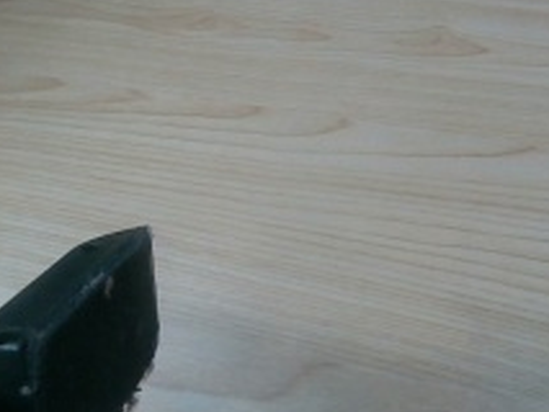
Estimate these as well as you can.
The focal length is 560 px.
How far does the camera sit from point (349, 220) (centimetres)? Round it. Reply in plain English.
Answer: From the lens, point (349, 220) is about 17 centimeters away.
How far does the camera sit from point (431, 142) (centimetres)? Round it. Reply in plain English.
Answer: From the lens, point (431, 142) is about 19 centimeters away.
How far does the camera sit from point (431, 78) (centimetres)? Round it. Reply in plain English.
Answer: From the lens, point (431, 78) is about 22 centimeters away.
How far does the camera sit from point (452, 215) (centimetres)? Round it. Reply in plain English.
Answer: From the lens, point (452, 215) is about 17 centimeters away.
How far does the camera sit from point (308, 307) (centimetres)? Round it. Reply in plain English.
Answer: From the lens, point (308, 307) is about 15 centimeters away.
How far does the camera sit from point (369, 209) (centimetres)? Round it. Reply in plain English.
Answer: From the lens, point (369, 209) is about 17 centimeters away.
